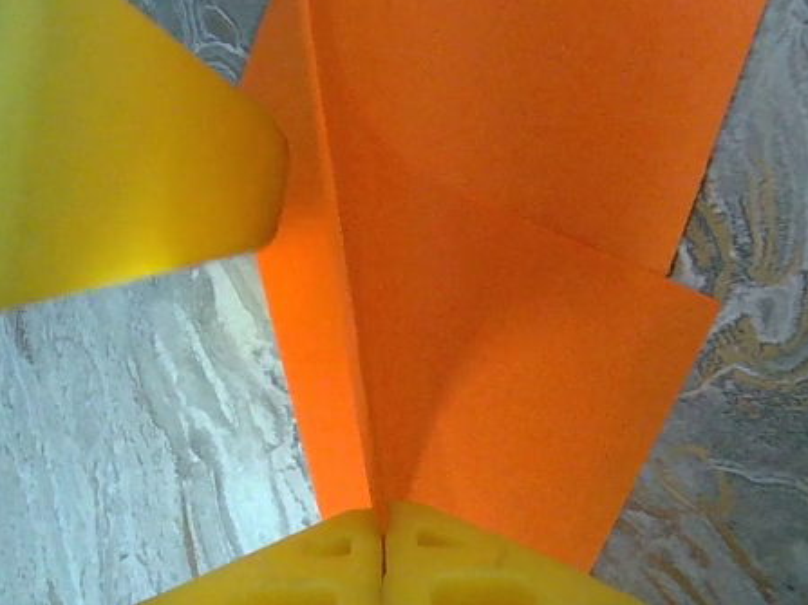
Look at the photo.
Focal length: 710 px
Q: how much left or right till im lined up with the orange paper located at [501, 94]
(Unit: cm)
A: right: 1.9 centimeters
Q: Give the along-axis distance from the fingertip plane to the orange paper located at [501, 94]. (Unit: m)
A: 0.042 meters
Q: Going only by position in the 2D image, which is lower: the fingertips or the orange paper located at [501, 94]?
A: the fingertips
